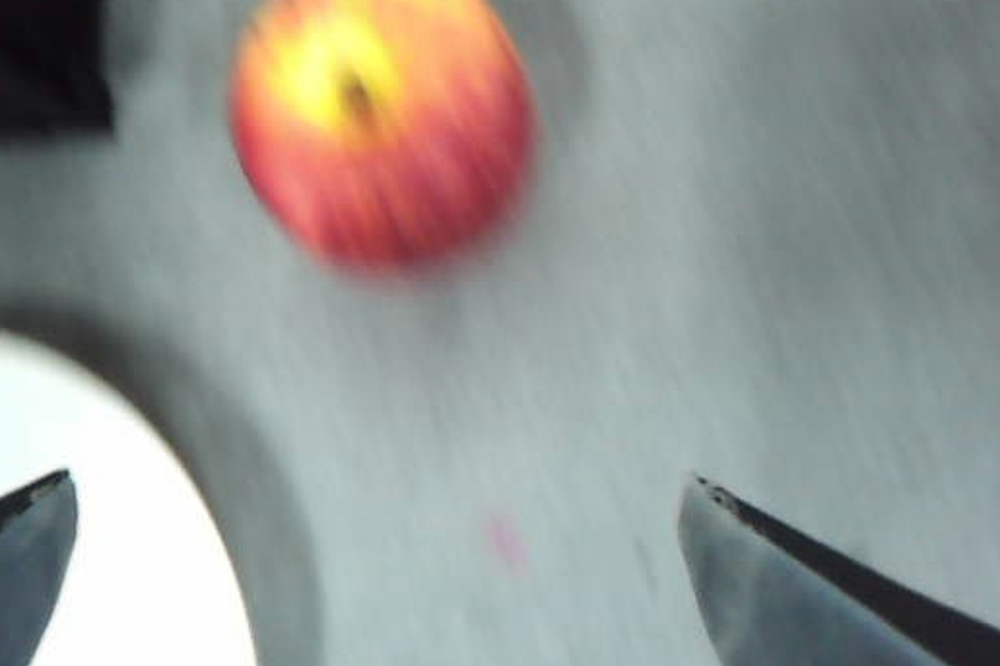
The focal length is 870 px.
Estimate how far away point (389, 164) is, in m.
0.193
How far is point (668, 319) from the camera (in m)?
0.239
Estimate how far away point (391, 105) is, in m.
0.194
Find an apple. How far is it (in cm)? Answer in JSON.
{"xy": [383, 101], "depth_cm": 19.4}
